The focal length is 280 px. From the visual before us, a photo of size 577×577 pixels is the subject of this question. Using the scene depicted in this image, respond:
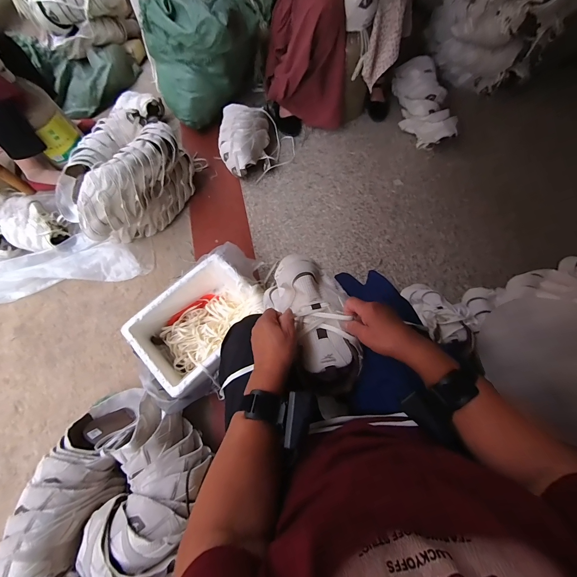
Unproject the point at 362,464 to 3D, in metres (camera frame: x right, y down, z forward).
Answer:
(0.083, 0.198, 0.317)

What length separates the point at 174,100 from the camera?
1.124 m

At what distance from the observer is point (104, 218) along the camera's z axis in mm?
881

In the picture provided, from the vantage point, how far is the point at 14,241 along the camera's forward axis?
1029 millimetres

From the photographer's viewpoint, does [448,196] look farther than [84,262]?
Yes

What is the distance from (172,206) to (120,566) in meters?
0.996

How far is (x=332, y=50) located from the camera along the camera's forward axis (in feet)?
3.384

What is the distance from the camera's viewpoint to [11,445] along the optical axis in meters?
0.872

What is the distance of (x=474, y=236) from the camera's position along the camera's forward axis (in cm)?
103.1

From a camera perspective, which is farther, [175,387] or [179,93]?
[179,93]

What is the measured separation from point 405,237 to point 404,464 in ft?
2.902

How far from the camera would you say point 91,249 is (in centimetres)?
101.6

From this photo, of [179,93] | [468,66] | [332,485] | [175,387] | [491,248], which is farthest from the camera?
[468,66]

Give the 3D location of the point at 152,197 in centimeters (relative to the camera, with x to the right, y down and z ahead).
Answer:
(-46.6, -31.2, 97.2)

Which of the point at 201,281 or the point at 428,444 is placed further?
the point at 201,281

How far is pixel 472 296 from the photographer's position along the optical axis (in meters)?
0.884

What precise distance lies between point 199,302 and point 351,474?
2.360 ft

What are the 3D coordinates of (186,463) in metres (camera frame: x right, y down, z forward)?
(-0.242, 0.414, 0.667)

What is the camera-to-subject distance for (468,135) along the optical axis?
1.382 metres

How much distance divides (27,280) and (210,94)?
3.226 feet

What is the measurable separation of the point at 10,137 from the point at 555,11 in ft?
6.812

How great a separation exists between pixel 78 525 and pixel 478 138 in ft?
6.549

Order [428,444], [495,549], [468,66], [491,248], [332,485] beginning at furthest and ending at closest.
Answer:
[468,66], [491,248], [428,444], [332,485], [495,549]
